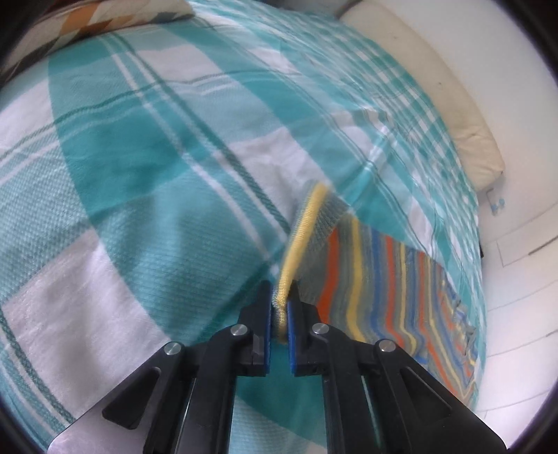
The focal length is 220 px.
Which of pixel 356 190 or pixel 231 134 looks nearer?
pixel 231 134

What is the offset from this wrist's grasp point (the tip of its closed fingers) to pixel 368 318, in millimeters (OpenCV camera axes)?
(69, 30, 11)

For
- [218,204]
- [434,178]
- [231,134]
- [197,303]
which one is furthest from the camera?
[434,178]

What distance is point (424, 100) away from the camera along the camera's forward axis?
2.962 feet

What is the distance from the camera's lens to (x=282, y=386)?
0.089 m

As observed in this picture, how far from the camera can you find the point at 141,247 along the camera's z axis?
8.3 cm

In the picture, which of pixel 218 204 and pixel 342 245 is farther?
pixel 342 245

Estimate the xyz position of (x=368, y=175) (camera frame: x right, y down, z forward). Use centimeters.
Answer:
(10.0, -6.1, 21.6)

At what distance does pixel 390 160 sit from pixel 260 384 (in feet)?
1.084

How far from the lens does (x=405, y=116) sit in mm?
781

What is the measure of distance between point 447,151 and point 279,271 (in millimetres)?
1395

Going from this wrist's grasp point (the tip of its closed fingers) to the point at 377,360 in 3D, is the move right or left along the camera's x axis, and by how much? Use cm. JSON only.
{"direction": "right", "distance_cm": 3.5}

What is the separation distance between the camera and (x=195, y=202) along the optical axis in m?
0.105

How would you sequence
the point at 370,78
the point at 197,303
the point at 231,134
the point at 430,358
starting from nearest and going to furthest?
the point at 197,303 → the point at 231,134 → the point at 430,358 → the point at 370,78

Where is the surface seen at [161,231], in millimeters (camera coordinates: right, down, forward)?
(-53, 0, 91)

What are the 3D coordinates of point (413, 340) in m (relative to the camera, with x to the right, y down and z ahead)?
(0.136, 0.108, 0.162)

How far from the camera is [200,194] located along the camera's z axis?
108 millimetres

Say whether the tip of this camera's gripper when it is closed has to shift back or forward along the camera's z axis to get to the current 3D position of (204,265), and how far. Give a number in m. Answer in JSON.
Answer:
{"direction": "back", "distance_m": 0.035}

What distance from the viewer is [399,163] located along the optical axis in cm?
31.6

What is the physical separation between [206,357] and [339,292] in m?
0.101

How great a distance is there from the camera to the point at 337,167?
18.6 cm

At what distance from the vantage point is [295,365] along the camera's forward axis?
0.200ft

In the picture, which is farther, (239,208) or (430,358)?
(430,358)

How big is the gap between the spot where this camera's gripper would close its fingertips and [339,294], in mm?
43

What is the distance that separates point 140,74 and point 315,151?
0.168 m

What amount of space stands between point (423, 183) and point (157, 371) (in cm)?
50.1

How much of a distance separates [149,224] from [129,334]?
0.166 ft
